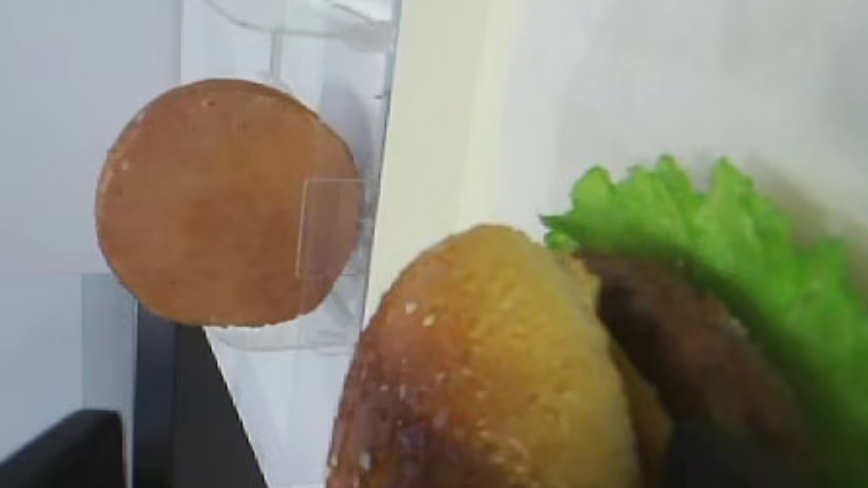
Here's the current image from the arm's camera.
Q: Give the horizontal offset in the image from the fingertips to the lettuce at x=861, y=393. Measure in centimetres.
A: 6.2 cm right
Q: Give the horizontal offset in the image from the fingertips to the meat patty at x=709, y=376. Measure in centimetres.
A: 4.3 cm right
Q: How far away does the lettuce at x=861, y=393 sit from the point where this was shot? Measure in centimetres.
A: 12.9 cm
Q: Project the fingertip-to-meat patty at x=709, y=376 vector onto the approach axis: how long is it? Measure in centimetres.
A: 1.4 cm
